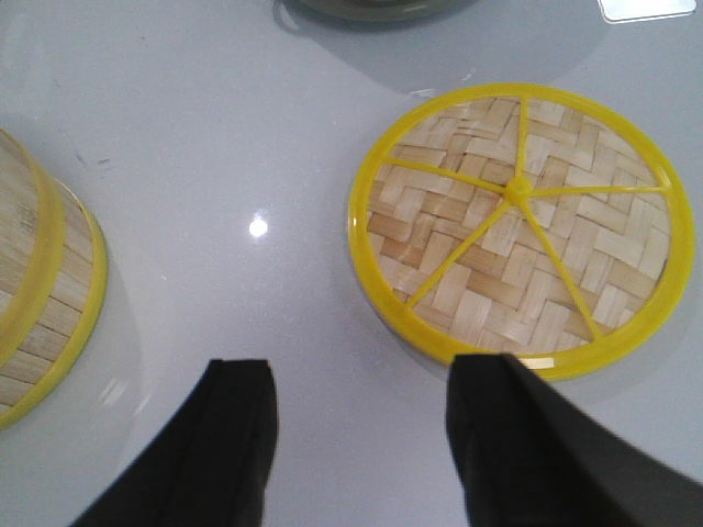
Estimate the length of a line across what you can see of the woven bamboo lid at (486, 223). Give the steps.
True size ≈ 21.7 cm
Opposite edges: (351, 204), (691, 253)
Size in the image = √((691 − 351)² + (253 − 204)²) = 344 px
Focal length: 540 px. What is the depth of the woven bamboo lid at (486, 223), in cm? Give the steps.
Distance = focal length × true size ÷ size in the image = 540 × 21.7 ÷ 344 = 34.1 cm
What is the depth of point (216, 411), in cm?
9.3
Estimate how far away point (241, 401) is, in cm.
9.5
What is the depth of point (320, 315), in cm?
37.1
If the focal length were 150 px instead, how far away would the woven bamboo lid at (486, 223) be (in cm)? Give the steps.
Distance = focal length × true size ÷ size in the image = 150 × 21.7 ÷ 344 = 9.5 cm
